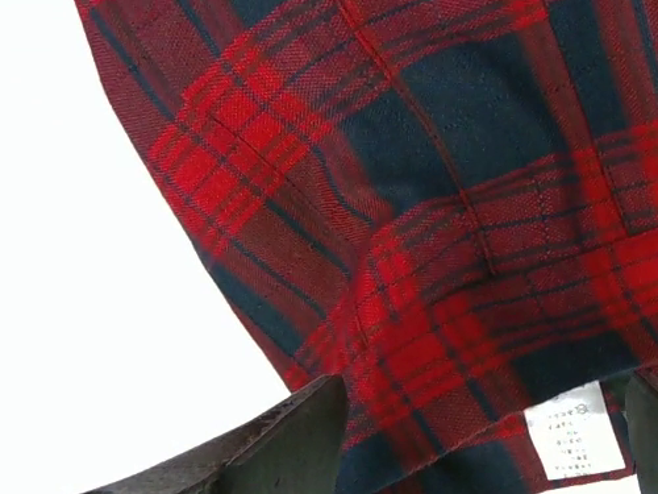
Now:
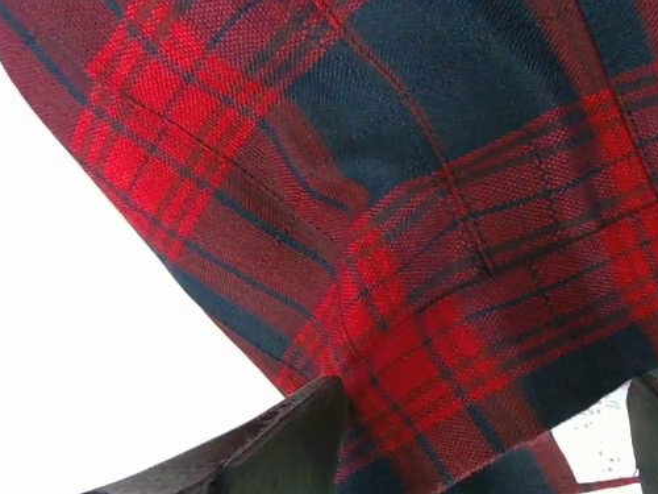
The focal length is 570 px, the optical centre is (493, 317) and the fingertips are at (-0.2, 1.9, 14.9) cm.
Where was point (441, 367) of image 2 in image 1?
[446, 349]
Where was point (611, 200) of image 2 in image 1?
[591, 233]
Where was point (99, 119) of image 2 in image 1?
[182, 132]
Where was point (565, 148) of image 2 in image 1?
[558, 184]
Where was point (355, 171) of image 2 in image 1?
[385, 191]
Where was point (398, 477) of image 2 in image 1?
[393, 450]
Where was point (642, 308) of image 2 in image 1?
[618, 319]
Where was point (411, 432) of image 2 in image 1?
[408, 408]
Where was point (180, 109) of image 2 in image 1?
[252, 131]
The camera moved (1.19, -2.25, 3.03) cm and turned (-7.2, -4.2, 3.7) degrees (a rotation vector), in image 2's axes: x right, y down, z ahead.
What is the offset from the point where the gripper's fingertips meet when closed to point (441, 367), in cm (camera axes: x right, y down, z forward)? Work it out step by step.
Same point in image 1: (446, 349)
Lens distortion: small
With the camera's turn undone = (446, 349) rotated by (7.2, 4.2, -3.7) degrees = (488, 279)
Disparity in y = 279 − 367 = -88 px
Pixels from centre = 279 − 317 = -38 px
Depth = (focal length × move down − pixels from centre × move ahead) ÷ disparity = (570 × (-2.25) − (-38) × 3.03) ÷ (-88) = (-1282.5 − (-115.14)) ÷ (-88) = -1167.36 ÷ (-88) = 13.3 cm
Right of the camera = (x − centre x) × depth ÷ focal length = (441 − 493) × 13.3 ÷ 570 = -1.2 cm
Down from the camera = (y − centre y) × depth ÷ focal length = (367 − 317) × 13.3 ÷ 570 = 1.2 cm
From the fingertips = (right, down, depth) − fingertips = (-1.2, 1.2, 13.3) − (-0.2, 1.9, 14.9) = (-1.0, -0.7, -1.6) cm
Between the fingers? maybe
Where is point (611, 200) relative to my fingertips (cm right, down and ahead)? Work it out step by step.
Same point in image 1: (591, 233)
Lens distortion: small
With the camera's turn undone = (591, 233) rotated by (7.2, 4.2, -3.7) degrees = (630, 148)
Disparity in y = 148 − 200 = -52 px
Pixels from centre = 148 − 317 = -169 px
Depth = (focal length × move down − pixels from centre × move ahead) ÷ disparity = (570 × (-2.25) − (-169) × 3.03) ÷ (-52) = (-1282.5 − (-512.07)) ÷ (-52) = -770.43 ÷ (-52) = 14.8 cm
Right of the camera = (x − centre x) × depth ÷ focal length = (611 − 493) × 14.8 ÷ 570 = 3.1 cm
Down from the camera = (y − centre y) × depth ÷ focal length = (200 − 317) × 14.8 ÷ 570 = -3.0 cm
From the fingertips = (right, down, depth) − fingertips = (3.1, -3.0, 14.8) − (-0.2, 1.9, 14.9) = (3.3, -4.9, -0.1) cm
Between the fingers? no
